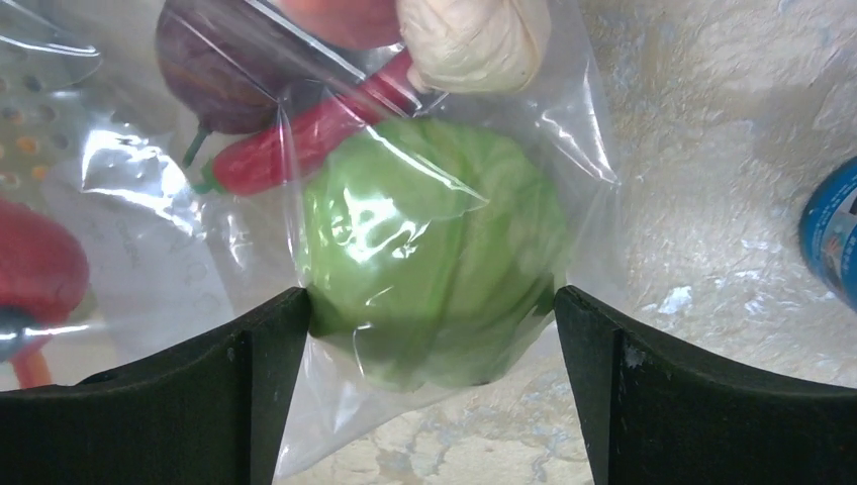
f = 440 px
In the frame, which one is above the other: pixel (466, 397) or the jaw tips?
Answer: In the frame, the jaw tips are above pixel (466, 397).
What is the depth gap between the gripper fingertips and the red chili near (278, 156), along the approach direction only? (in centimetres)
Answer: Approx. 7.2 cm.
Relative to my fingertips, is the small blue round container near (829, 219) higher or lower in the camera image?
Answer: The small blue round container near (829, 219) is higher in the camera image.
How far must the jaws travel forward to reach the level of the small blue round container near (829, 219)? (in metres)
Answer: Approximately 0.018 m.
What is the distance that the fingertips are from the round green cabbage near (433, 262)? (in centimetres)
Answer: approx 2.2 cm
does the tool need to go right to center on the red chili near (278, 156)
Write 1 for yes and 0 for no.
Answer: 0
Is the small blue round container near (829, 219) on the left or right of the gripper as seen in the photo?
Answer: Right, judging by the image.
